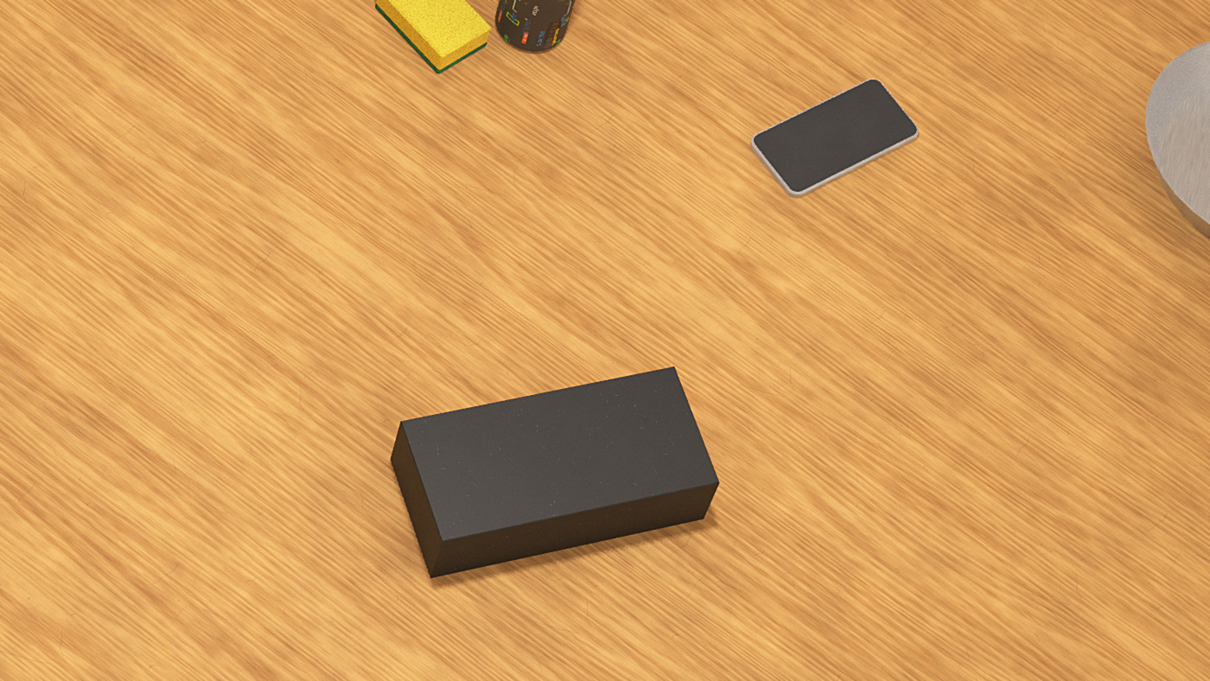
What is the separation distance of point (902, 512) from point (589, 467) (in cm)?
29.4

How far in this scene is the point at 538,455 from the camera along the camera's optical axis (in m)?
2.80

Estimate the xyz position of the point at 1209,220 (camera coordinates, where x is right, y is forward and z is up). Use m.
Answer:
(0.557, 3.139, 0.110)

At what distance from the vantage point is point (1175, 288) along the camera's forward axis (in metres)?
3.10

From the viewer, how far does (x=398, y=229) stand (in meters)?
2.97

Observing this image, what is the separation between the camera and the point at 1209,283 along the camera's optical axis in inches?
122.31

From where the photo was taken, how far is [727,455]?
2916 mm

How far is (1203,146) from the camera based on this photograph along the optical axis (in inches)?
125.33

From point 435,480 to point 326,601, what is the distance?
0.13 metres

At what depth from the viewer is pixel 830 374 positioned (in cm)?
297.8

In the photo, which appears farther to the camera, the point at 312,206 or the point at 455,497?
the point at 312,206

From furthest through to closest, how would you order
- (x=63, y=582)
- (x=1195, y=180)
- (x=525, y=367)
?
(x=1195, y=180)
(x=525, y=367)
(x=63, y=582)

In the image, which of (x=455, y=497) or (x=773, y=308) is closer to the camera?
(x=455, y=497)

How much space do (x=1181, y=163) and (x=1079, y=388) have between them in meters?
0.28

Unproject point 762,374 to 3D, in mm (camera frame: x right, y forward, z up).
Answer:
(137, 2965, -30)

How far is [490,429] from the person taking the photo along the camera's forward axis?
280.9 centimetres

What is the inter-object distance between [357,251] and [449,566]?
32.0cm
